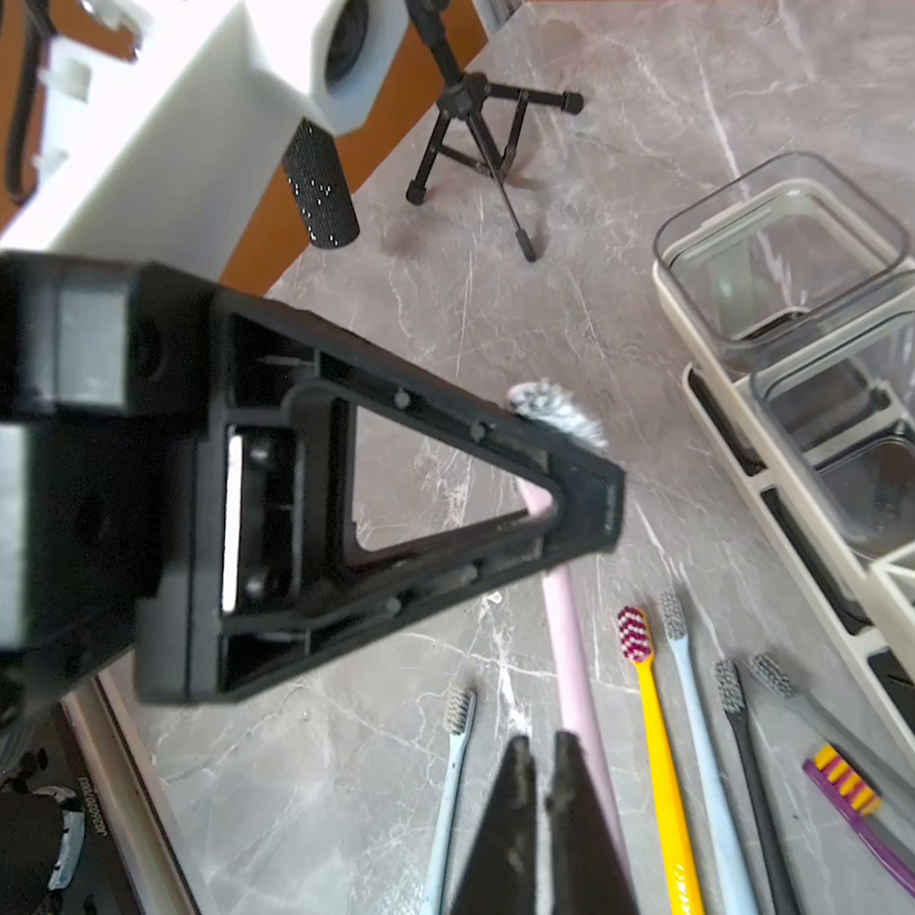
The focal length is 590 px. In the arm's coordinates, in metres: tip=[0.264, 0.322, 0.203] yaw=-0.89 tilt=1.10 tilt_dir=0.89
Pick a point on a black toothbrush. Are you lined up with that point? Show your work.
Black toothbrush: at (784, 898)
Going straight down, the gripper lands at: (714, 822)
Gap right in the picture ≈ 0.022 m
Gap up in the picture ≈ -0.023 m
Picture right, in the arm's axes = (cos(yaw), sin(yaw)) = (cos(-0.89), sin(-0.89)) = (0.629, -0.777)
Picture up, in the arm's axes = (-sin(yaw), cos(yaw)) = (0.777, 0.629)
Move = gap right × picture right + gap up × picture up = 0.022 × (0.629, -0.777) + (-0.023) × (0.777, 0.629) = (-0.004, -0.032) m
Target = tip + move = (0.264, 0.322) + (-0.004, -0.032) = (0.260, 0.290) m
Distance to move = √((-0.004)² + (-0.032)²) = 0.032 m
Lined up (within 0.02 m)? 0.032 ≥ 0.02, so no
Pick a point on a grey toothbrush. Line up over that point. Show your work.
Grey toothbrush: at (458, 713)
Going straight down, the gripper lands at: (714, 822)
Gap right in the picture ≈ -0.120 m
Gap up in the picture ≈ 0.044 m
Picture right, in the arm's axes = (cos(yaw), sin(yaw)) = (cos(-0.89), sin(-0.89)) = (0.629, -0.777)
Picture up, in the arm's axes = (-sin(yaw), cos(yaw)) = (0.777, 0.629)
Move = gap right × picture right + gap up × picture up = -0.120 × (0.629, -0.777) + 0.044 × (0.777, 0.629) = (-0.041, 0.121) m
Target = tip + move = (0.264, 0.322) + (-0.041, 0.121) = (0.223, 0.443) m
Distance to move = √((-0.041)² + 0.121²) = 0.128 m
Lined up to begin with (within 0.02 m)? 0.128 ≥ 0.02, so no
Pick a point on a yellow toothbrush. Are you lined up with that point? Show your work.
Yellow toothbrush: at (633, 622)
Going straight down, the gripper lands at: (714, 822)
Gap right in the picture ≈ -0.023 m
Gap up in the picture ≈ 0.073 m
Picture right, in the arm's axes = (cos(yaw), sin(yaw)) = (cos(-0.89), sin(-0.89)) = (0.629, -0.777)
Picture up, in the arm's axes = (-sin(yaw), cos(yaw)) = (0.777, 0.629)
Move = gap right × picture right + gap up × picture up = -0.023 × (0.629, -0.777) + 0.073 × (0.777, 0.629) = (0.042, 0.064) m
Target = tip + move = (0.264, 0.322) + (0.042, 0.064) = (0.306, 0.386) m
Distance to move = √(0.042² + 0.064²) = 0.077 m
Lined up (within 0.02 m)? 0.077 ≥ 0.02, so no
